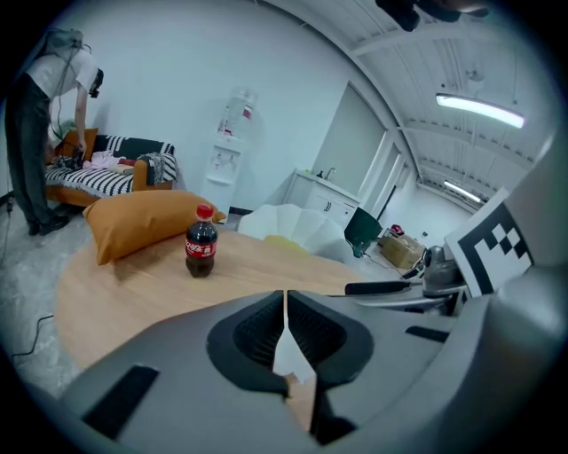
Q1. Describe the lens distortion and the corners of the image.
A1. Fisheye distortion with dark corners

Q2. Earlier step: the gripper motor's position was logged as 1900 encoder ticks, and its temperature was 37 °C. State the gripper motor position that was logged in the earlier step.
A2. 1900 encoder ticks

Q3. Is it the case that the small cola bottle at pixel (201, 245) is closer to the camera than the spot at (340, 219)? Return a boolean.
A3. True

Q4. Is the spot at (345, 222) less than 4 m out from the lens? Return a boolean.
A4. True

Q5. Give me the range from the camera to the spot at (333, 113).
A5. 1.42 m.

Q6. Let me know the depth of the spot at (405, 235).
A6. 2.48 m.

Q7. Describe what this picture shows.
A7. A wide-angle view past a gripper shows a cola bottle and an orange-brown cushion on a round wooden table, with a person bending over a striped sofa in the background.

